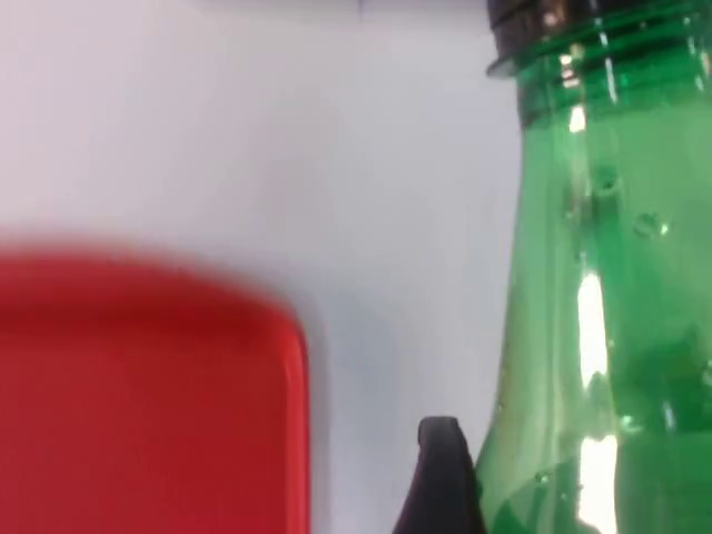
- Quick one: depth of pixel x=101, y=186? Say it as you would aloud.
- Thirty-three centimetres.
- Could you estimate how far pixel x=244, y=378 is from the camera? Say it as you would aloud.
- Thirty-one centimetres.
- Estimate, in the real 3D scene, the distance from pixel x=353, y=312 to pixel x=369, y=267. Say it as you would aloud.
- Two centimetres.
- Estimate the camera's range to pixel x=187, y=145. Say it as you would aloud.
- Thirty-three centimetres.
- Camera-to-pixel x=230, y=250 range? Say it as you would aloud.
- Thirty-three centimetres.
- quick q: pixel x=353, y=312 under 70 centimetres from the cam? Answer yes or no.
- Yes.
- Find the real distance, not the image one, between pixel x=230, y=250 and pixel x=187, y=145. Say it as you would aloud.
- Six centimetres.
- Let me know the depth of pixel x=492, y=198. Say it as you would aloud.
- Thirty-four centimetres.
